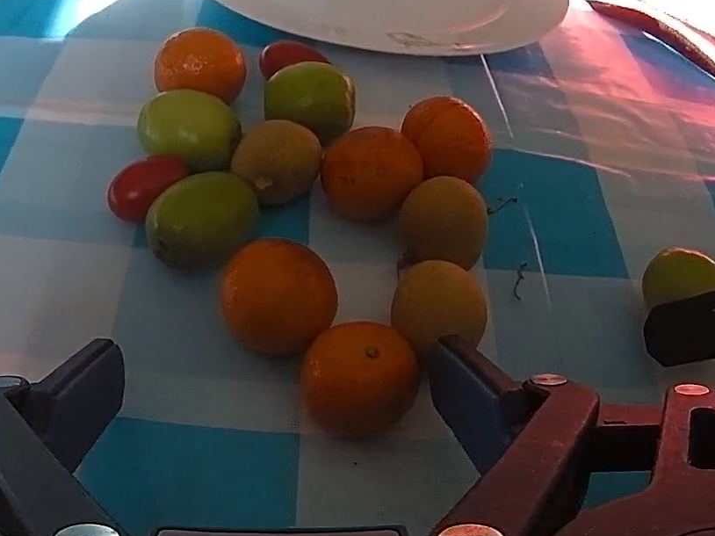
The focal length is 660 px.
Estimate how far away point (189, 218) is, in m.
0.184
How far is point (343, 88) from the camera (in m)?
0.229
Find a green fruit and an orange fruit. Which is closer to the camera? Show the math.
Green fruit: pixel (189, 126), depth ≈ 21.2 cm
Orange fruit: pixel (277, 288), depth ≈ 16.6 cm
Comparison: 16.6 < 21.2
Closer: orange fruit
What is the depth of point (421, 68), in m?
0.274
